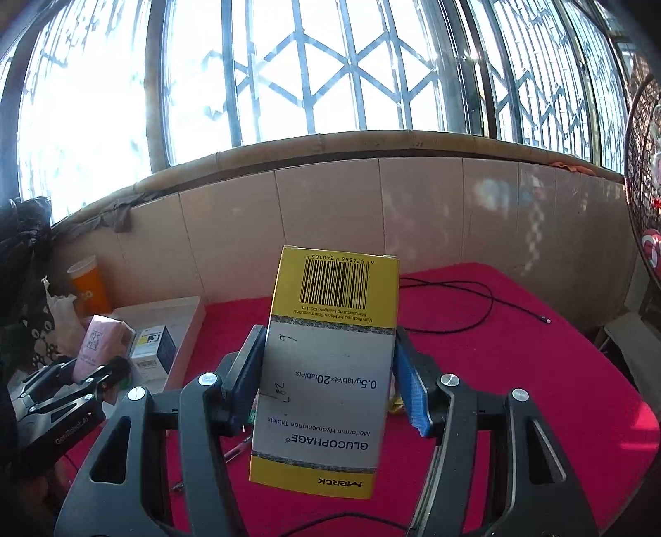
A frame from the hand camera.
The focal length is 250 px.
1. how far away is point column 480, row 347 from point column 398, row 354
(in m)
My estimate is 0.282 metres.
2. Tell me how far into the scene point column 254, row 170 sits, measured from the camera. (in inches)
18.4 inches from the camera.
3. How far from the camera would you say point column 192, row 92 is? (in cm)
Depth: 50.0 centimetres.
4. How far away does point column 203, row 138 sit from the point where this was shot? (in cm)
I'd say 55.1 centimetres.
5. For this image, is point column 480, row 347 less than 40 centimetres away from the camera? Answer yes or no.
yes
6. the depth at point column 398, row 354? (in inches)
Estimated at 4.1 inches.
